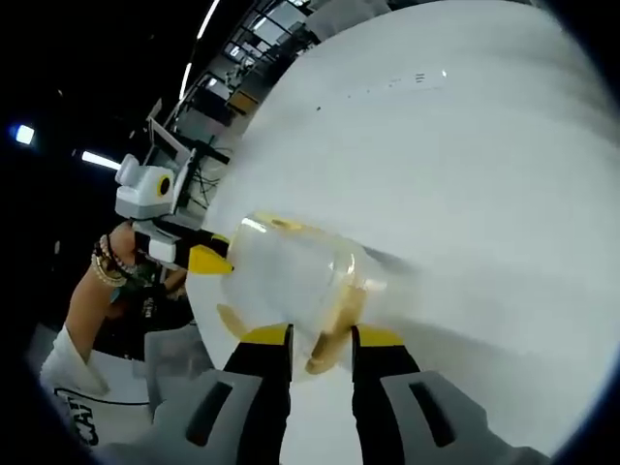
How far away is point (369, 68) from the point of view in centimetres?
29.3

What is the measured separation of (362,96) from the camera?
275mm

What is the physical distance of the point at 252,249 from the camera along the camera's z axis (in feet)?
0.662

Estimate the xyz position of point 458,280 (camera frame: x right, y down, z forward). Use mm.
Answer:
(107, 34, 126)

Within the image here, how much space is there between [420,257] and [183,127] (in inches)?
248.19

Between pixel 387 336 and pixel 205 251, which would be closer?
pixel 387 336

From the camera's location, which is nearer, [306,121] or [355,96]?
[355,96]

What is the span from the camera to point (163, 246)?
165mm

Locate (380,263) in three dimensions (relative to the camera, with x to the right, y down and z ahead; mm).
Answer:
(57, 25, 178)

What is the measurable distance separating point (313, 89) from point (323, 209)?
0.373m

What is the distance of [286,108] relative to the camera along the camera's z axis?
0.492m

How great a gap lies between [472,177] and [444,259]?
3.04 inches

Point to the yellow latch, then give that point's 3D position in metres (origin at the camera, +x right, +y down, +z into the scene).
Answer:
(330, 344), at (0.008, 0.065, 0.110)

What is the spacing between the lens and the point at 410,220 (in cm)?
17.0

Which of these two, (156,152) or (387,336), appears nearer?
(387,336)

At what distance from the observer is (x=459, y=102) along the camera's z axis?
0.507 ft

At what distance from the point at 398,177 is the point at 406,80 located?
18.1 cm

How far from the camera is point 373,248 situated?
0.188 m
